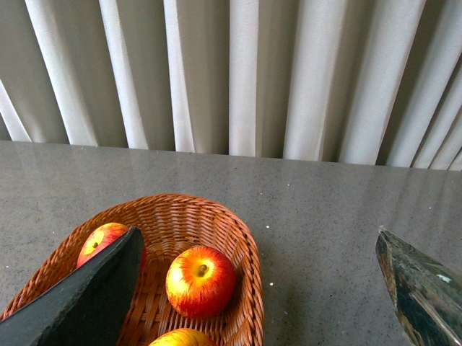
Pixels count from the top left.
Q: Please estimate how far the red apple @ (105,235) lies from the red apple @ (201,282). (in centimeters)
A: 13.1 cm.
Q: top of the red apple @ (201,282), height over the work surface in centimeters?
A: 8.6 cm.
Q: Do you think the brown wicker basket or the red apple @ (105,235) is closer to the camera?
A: The red apple.
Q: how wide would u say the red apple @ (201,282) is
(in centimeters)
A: 7.0 cm.
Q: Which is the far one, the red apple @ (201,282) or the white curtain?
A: The white curtain.
